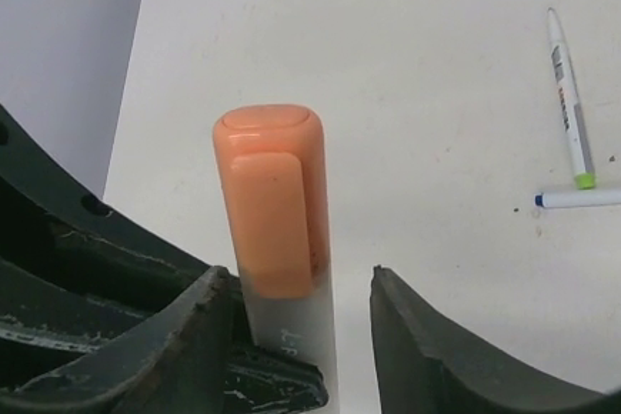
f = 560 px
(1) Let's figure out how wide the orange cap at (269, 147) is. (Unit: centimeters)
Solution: 2.2 centimeters.
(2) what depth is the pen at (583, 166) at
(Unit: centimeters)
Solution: 33.1 centimeters.
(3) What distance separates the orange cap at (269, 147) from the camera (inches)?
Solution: 4.5 inches.
